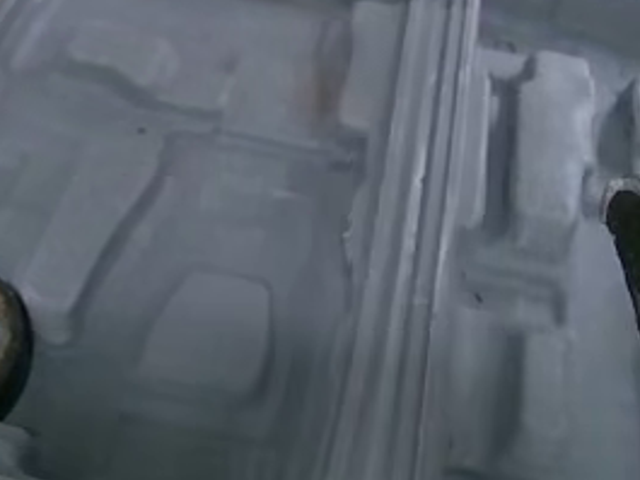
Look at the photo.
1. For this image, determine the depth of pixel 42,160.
234 mm
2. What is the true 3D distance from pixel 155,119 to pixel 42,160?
32 mm
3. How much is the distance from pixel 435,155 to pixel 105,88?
89 mm
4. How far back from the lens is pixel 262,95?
257 mm
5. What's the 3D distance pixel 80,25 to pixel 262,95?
55 mm
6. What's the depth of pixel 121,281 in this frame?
219 mm
